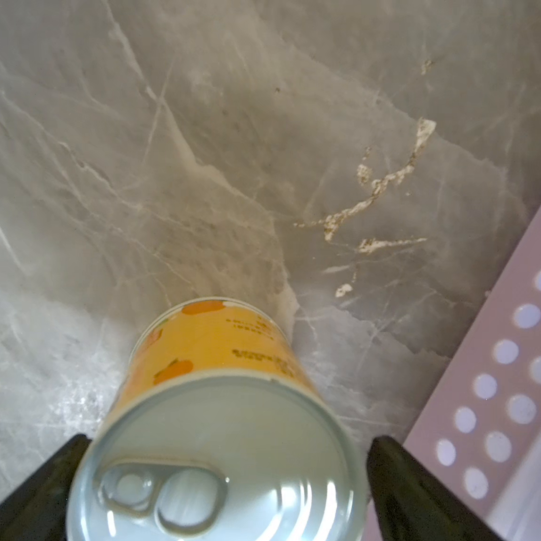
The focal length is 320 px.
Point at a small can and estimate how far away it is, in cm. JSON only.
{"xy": [220, 474], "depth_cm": 8.0}
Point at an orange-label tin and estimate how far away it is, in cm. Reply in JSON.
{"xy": [198, 350], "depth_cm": 8.5}
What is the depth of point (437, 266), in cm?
13.9
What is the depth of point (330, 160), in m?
0.127
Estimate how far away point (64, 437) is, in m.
0.138
